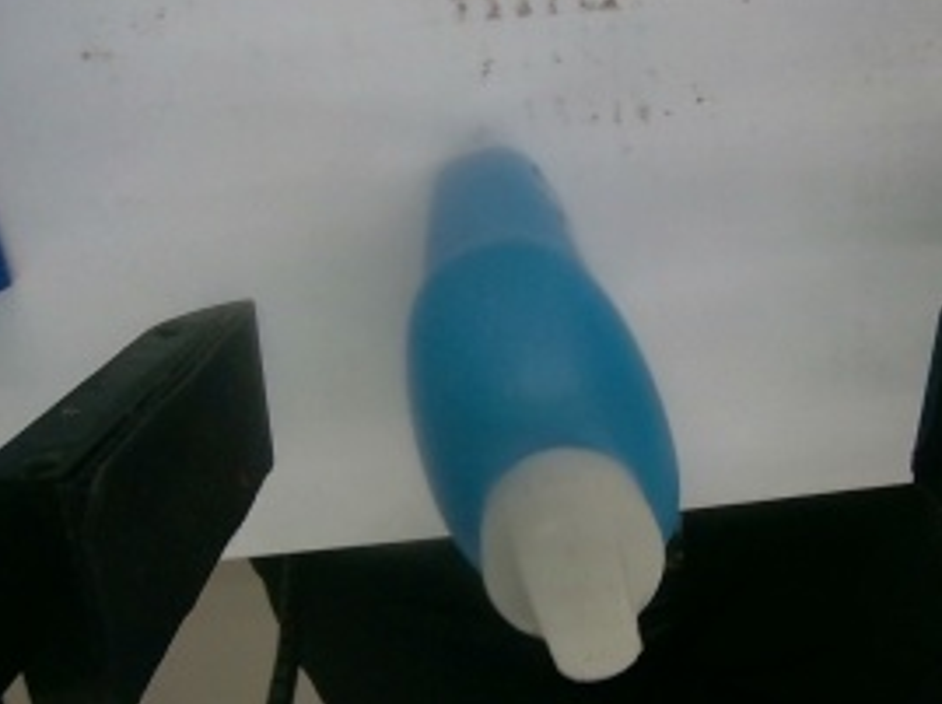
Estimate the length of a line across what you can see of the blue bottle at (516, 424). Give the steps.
Real size ≈ 5.7 cm
Opposite edges: (426, 461), (651, 371)
Apparent size = √((651 − 426)² + (461 − 371)²) = 242 px
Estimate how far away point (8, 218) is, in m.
0.302
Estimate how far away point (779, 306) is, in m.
0.345
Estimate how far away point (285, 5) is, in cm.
28.2
